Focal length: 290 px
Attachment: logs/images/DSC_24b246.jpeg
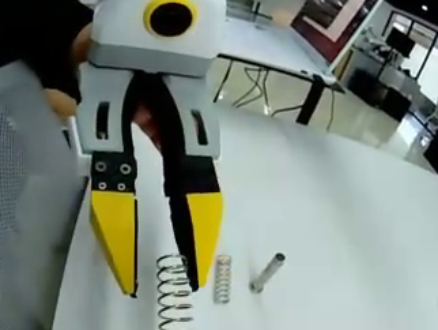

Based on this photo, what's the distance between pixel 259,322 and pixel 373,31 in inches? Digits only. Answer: 241.8
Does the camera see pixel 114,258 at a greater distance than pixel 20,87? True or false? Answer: False
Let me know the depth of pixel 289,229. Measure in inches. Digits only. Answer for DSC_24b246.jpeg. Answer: 14.6
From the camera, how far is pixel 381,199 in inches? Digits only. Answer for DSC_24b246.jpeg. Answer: 20.9
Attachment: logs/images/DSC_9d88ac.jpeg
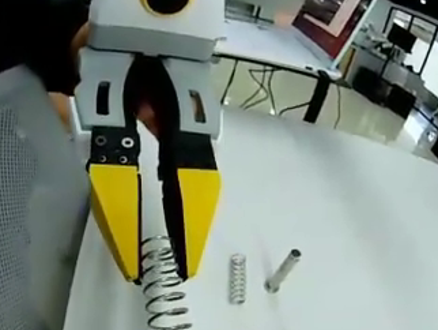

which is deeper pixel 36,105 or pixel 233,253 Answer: pixel 233,253
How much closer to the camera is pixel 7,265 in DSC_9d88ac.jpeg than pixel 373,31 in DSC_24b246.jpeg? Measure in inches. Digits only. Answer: 177.9
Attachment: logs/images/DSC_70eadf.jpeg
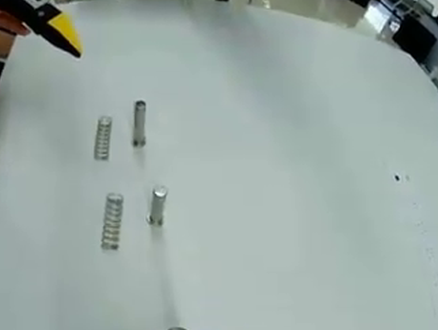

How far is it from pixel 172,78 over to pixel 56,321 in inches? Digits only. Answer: 12.9
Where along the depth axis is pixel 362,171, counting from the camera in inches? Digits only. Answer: 15.3
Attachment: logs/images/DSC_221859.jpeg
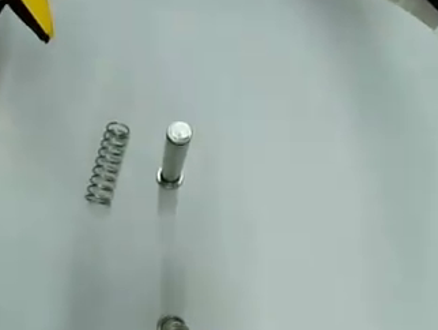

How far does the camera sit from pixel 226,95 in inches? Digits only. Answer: 8.4
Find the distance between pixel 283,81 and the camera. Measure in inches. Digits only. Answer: 9.3
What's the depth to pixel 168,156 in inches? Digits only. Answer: 5.6
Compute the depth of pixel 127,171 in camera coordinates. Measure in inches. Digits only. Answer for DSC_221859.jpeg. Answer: 6.8
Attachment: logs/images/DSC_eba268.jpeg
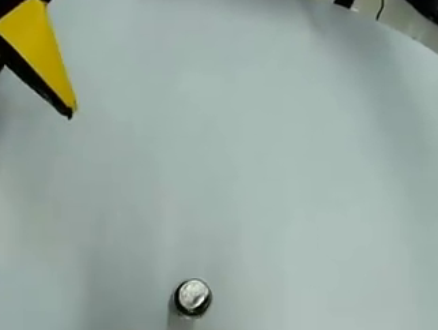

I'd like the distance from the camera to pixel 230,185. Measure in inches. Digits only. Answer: 7.3
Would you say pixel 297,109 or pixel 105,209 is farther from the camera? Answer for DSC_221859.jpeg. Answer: pixel 297,109
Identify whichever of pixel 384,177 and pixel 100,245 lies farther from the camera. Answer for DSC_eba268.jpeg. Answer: pixel 384,177
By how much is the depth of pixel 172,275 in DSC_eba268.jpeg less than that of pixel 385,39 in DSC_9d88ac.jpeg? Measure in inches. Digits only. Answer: 173.1
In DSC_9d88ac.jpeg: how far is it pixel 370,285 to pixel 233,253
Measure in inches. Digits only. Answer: 7.4
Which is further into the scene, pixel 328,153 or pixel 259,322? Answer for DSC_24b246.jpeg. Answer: pixel 328,153
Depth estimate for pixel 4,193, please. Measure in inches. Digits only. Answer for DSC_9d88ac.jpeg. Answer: 7.8
